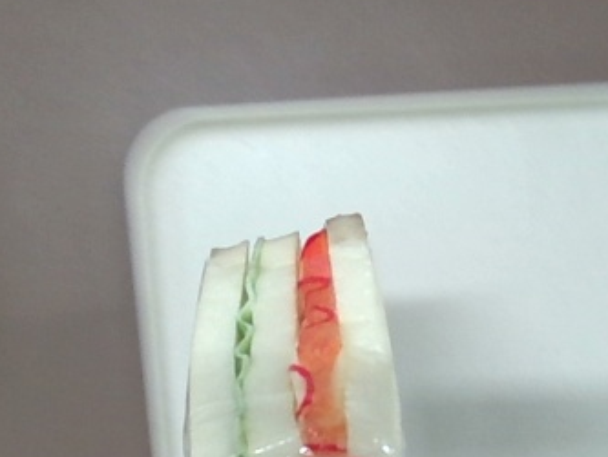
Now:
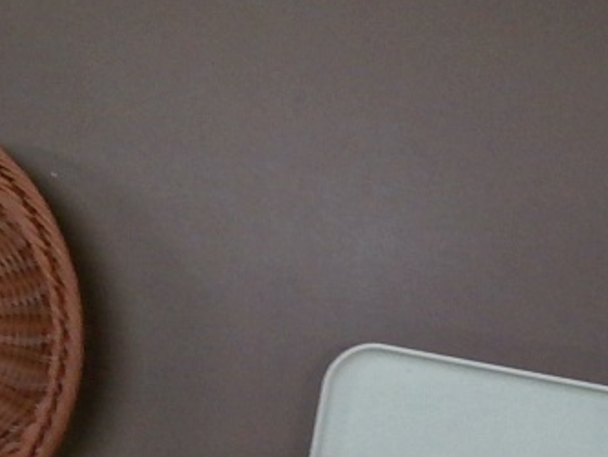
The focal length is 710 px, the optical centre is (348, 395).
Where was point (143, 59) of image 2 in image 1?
out of view
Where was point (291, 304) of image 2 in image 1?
[67, 90]
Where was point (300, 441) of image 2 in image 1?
[132, 282]
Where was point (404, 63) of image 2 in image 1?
out of view
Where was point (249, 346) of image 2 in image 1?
[28, 165]
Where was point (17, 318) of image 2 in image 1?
out of view
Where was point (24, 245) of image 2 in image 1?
out of view
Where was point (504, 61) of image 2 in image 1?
out of view
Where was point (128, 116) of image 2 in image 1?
out of view
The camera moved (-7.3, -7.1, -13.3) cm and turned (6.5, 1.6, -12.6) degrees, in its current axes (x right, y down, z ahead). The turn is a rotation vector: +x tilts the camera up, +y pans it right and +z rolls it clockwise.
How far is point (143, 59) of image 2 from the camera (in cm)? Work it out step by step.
In image 1: out of view, so can't triangulate
Depth by eye: about 46.7 cm
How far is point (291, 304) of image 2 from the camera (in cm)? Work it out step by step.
In image 1: (67, 90)
Lens distortion: small
Corrected for the turn = (67, 90) rotated by (-6.5, -1.6, 12.6) degrees = (120, 125)
Parallax in y = 125 - 304 = -179 px
Pixels from centre = 125 - 395 = -270 px
Depth = (focal length * move down - pixels from centre * move ahead) / parallax = (710 * (-7.1) - (-270) * (-13.3)) / (-179) = (-5041 - 3591) / (-179) = -8632 / (-179) = 48.2 cm
